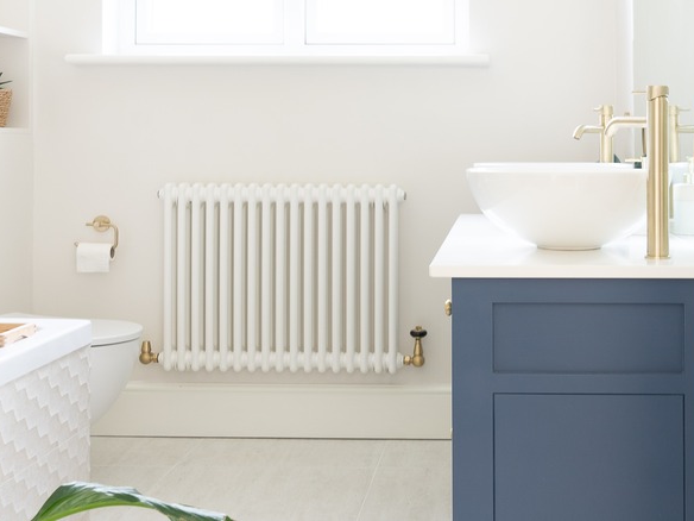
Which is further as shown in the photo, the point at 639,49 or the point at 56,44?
the point at 56,44

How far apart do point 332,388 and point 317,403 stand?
0.07 meters

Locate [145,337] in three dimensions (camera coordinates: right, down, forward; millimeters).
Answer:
(-645, 246, 3394)

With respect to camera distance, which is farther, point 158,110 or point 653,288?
point 158,110

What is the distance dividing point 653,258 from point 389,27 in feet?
6.38

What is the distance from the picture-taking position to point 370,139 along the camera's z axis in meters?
3.29

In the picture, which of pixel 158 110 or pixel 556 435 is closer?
pixel 556 435

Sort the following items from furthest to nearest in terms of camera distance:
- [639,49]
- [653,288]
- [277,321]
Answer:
1. [277,321]
2. [639,49]
3. [653,288]

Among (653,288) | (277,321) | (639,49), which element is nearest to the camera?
(653,288)

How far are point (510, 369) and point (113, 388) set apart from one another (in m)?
1.51

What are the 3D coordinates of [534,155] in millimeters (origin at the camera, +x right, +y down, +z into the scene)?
(583, -328, 3244)

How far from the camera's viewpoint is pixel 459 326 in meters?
1.58

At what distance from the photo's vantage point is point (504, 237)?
2144mm

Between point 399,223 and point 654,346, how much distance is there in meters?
1.79

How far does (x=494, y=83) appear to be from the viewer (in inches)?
127

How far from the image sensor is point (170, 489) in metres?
2.83

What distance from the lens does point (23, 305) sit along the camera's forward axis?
3.41 metres

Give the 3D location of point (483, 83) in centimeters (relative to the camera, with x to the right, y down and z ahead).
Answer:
(42, -55, 323)

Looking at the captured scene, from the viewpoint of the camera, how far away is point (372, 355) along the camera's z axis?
10.6ft

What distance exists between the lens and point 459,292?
62.2 inches

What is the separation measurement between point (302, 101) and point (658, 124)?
69.7 inches

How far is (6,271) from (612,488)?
2294 millimetres

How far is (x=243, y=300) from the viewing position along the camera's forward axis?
10.8 ft
